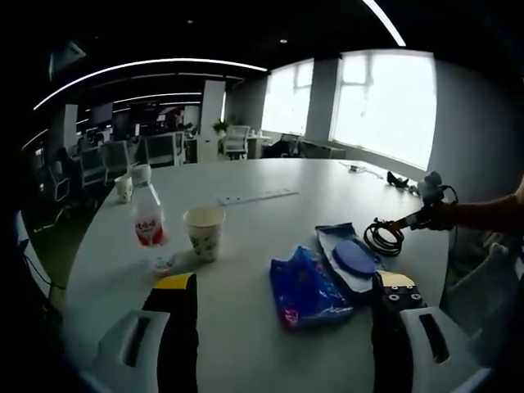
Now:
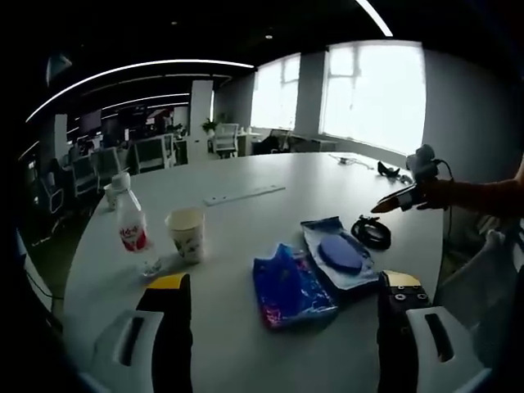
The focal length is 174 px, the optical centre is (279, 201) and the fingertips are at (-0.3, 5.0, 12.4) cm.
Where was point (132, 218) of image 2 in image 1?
[150, 211]
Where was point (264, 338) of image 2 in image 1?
[282, 337]
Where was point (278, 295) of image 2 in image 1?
[296, 296]
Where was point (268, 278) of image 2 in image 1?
[286, 279]
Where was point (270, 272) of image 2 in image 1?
[287, 273]
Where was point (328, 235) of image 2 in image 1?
[342, 240]
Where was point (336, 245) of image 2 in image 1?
[349, 250]
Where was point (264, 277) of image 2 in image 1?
[281, 277]
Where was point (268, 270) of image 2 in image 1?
[285, 271]
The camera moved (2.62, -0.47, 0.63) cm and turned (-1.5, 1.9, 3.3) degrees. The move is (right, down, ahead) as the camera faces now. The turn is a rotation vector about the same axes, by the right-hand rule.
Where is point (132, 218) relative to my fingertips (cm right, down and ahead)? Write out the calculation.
Same point in image 1: (150, 211)
Lens distortion: too large to triangulate
Depth ~ 17.7 cm
Right of the camera ~ -20.6 cm
Down from the camera ~ 2.3 cm
Offset = (right, down, depth) - fingertips = (-20.6, 2.3, 17.7) - (-0.3, 5.0, 12.4) = (-20.3, -2.7, 5.3) cm
Would the fingertips close on that exact spot? no
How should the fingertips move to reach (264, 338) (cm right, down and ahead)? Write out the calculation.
Same point in image 1: (282, 337)
Lens distortion: too large to triangulate
Depth ~ 16.6 cm
Right of the camera ~ -1.8 cm
Down from the camera ~ 17.0 cm
Offset = (right, down, depth) - fingertips = (-1.8, 17.0, 16.6) - (-0.3, 5.0, 12.4) = (-1.5, 12.0, 4.2) cm
Would the fingertips close on that exact spot? no
